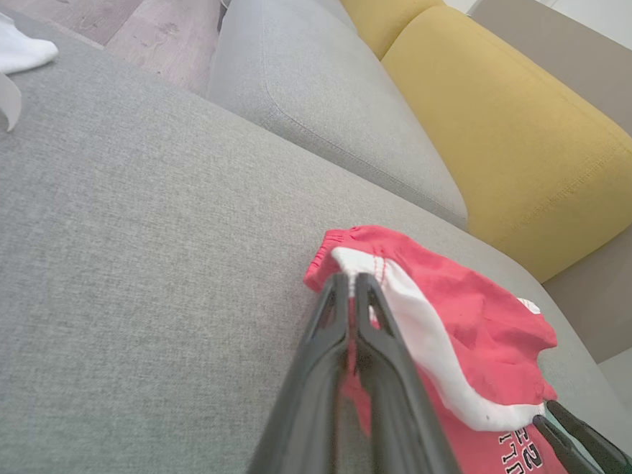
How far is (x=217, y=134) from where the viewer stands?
1.058 feet

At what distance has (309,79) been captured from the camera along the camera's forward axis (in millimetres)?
657

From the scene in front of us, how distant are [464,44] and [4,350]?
1.355m

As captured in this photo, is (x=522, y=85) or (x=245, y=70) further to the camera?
(x=522, y=85)

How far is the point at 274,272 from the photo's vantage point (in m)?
0.236

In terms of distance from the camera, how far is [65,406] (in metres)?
0.135

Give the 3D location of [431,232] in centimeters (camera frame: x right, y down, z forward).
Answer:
(15.3, -0.6, 45.2)

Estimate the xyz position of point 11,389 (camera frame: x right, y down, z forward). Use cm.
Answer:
(-11.0, 5.5, 12.9)

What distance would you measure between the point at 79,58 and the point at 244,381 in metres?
0.282

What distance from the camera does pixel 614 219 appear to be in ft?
2.477

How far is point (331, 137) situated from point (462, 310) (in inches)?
15.31

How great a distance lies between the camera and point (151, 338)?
16.7 cm

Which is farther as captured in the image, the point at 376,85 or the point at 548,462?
the point at 376,85

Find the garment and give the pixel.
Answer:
(465,328)

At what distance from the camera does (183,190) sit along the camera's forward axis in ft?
0.790

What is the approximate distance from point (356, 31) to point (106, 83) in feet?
5.445

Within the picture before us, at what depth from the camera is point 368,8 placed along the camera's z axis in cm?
180.9

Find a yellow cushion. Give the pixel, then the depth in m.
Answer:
(507, 126), 0.861 m

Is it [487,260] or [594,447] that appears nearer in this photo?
[594,447]
